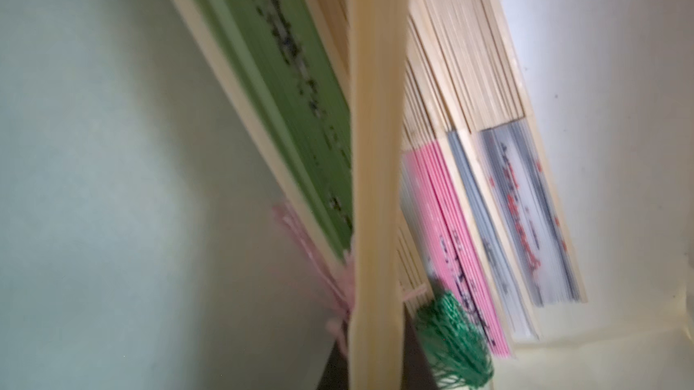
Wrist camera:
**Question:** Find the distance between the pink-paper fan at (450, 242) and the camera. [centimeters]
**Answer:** 13.3

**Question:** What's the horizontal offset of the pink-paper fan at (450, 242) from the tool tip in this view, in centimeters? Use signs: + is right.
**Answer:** +4.0

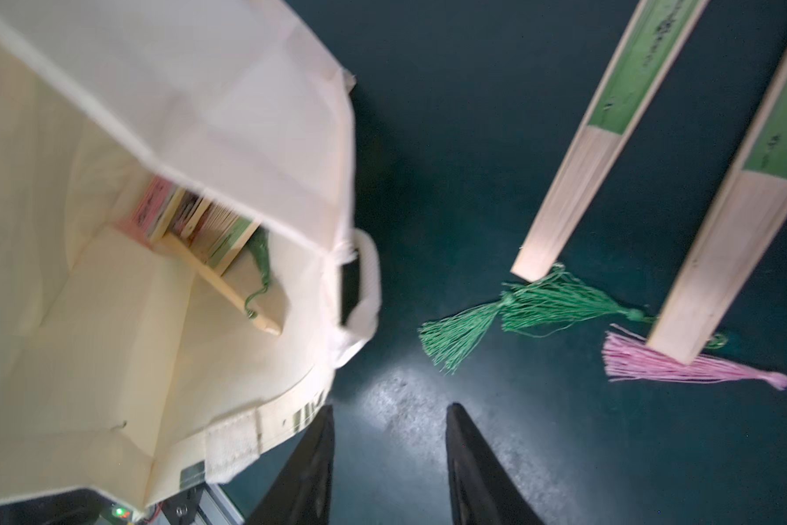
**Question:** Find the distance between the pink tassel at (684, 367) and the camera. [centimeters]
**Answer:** 17.3

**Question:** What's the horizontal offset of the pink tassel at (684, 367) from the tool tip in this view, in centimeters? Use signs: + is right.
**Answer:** +17.8

